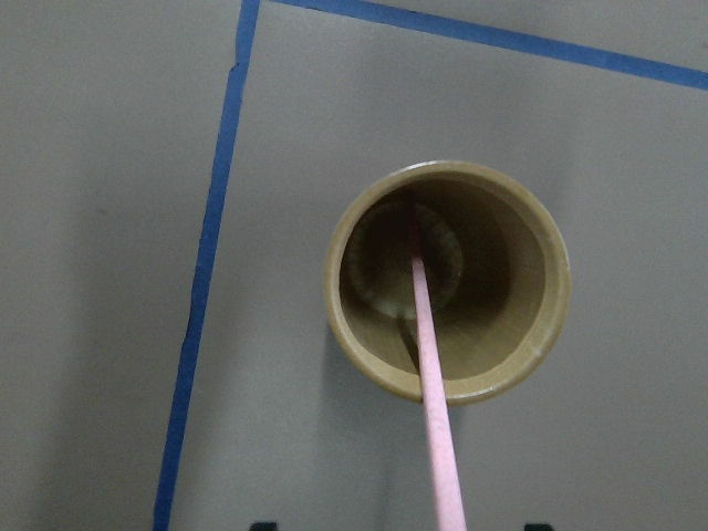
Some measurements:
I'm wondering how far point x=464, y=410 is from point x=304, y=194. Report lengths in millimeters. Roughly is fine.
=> ~160 millimeters
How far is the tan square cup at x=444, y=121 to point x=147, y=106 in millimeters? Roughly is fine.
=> not in view
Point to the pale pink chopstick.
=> x=426, y=322
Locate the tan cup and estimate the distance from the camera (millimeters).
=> x=331, y=289, 172 millimeters
